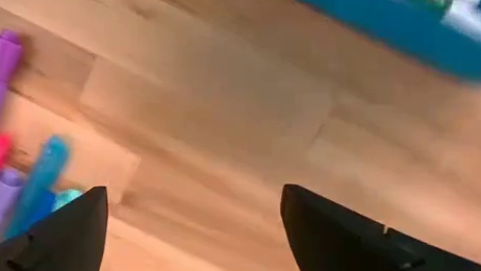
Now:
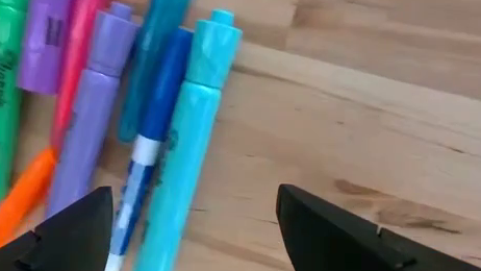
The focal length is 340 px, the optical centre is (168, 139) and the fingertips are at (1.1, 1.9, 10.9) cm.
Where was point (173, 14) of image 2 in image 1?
[47, 180]
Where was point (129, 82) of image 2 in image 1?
[9, 221]
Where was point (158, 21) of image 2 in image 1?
[36, 186]
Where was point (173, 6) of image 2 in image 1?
[49, 173]
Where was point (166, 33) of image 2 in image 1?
[38, 196]
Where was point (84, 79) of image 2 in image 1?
out of view
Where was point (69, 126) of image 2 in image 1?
out of view
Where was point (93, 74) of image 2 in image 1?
out of view
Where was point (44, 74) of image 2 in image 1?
out of view
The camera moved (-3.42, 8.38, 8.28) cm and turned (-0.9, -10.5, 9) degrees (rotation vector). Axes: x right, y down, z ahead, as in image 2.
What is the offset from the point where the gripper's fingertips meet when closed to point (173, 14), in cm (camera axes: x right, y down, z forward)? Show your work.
In image 1: (47, 180)
Lens distortion: small
Without the rotation = (47, 180) rotated by (0.9, 10.5, -9) degrees = (121, 186)
Parallax in y = 186 − 14 = 172 px
Pixels from centre = 186 − 139 = 47 px
Depth = (focal length × move down − pixels from centre × move ahead) ÷ parallax = (340 × 8.38 − 47 × 8.28) ÷ 172 = (2849.2 − 389.16) ÷ 172 = 2460.04 ÷ 172 = 14.3 cm
Right of the camera = (x − centre x) × depth ÷ focal length = (173 − 168) × 14.3 ÷ 340 = 0.2 cm
Down from the camera = (y − centre y) × depth ÷ focal length = (14 − 139) × 14.3 ÷ 340 = -5.3 cm
From the fingertips = (right, down, depth) − fingertips = (0.2, -5.3, 14.3) − (1.1, 1.9, 10.9) = (-0.9, -7.2, 3.4) cm
Would closing now pinch that exact spot? no
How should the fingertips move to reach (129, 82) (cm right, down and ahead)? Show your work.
In image 1: (9, 221)
Lens distortion: small
Without the rotation = (9, 221) rotated by (0.9, 10.5, -9) degrees = (93, 228)
Parallax in y = 228 − 82 = 146 px
Pixels from centre = 228 − 139 = 89 px
Depth = (focal length × move down − pixels from centre × move ahead) ÷ parallax = (340 × 8.38 − 89 × 8.28) ÷ 146 = (2849.2 − 736.92) ÷ 146 = 2112.28 ÷ 146 = 14.5 cm
Right of the camera = (x − centre x) × depth ÷ focal length = (129 − 168) × 14.5 ÷ 340 = -1.7 cm
Down from the camera = (y − centre y) × depth ÷ focal length = (82 − 139) × 14.5 ÷ 340 = -2.4 cm
From the fingertips = (right, down, depth) − fingertips = (-1.7, -2.4, 14.5) − (1.1, 1.9, 10.9) = (-2.8, -4.3, 3.6) cm
Would closing now pinch that exact spot? no
